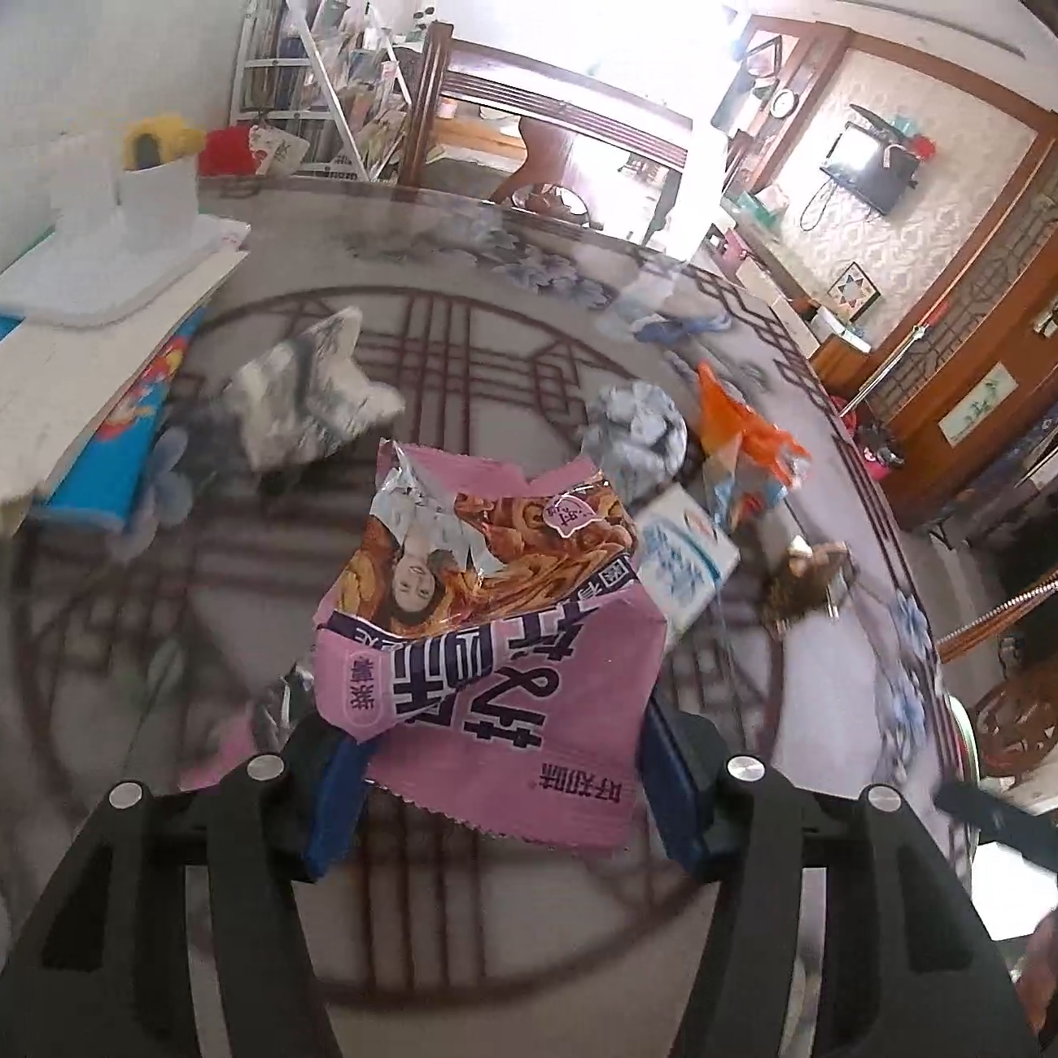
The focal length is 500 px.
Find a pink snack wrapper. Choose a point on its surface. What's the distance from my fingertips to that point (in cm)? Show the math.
Where the fingertips would meet: at (505, 679), depth ≈ 13.1 cm
Pink snack wrapper: at (485, 626), depth ≈ 9.5 cm
Forward = object depth - fingertip depth = 9.5 - 13.1 = -3.6 cm
Right of the fingertips ≈ -0.4 cm
Down from the fingertips ≈ -2.0 cm
Total distance = √(forward² + right² + down²) = √((-3.6)² + (-0.4)² + (-2.0)²) = 4.1 cm
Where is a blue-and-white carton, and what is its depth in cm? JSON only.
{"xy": [684, 561], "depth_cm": 22.6}
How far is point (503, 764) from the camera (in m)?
0.096
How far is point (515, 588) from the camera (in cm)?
10.3
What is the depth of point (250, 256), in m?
0.314
